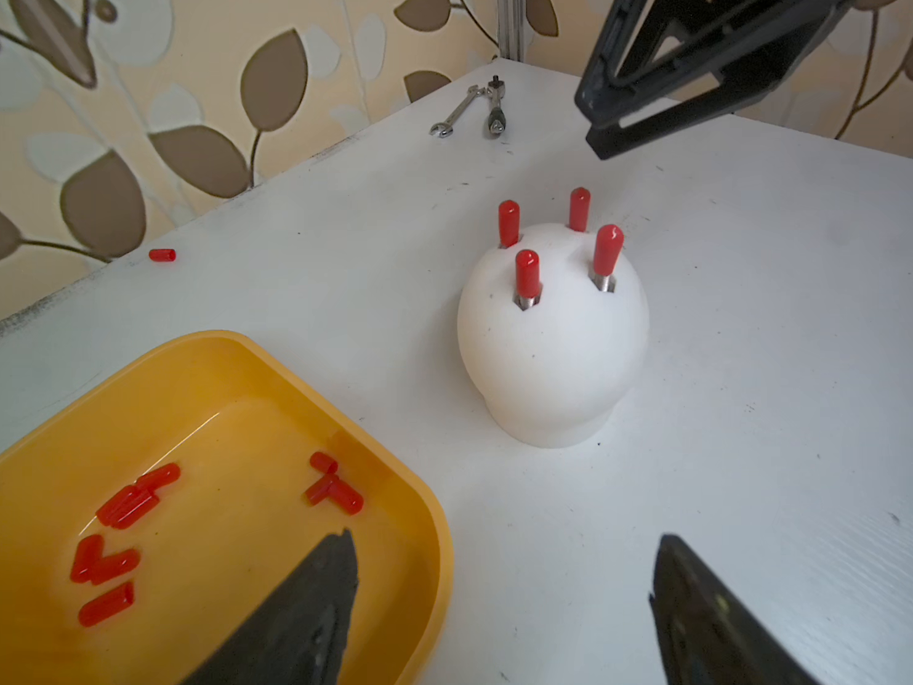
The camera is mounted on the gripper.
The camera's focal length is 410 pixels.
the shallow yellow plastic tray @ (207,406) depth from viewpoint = 0.29 metres
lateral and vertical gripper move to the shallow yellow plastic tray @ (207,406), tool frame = left by 0.21 metres; down by 0.09 metres
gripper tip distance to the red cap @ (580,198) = 0.18 metres
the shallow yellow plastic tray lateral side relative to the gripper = left
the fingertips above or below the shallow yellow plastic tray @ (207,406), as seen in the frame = below
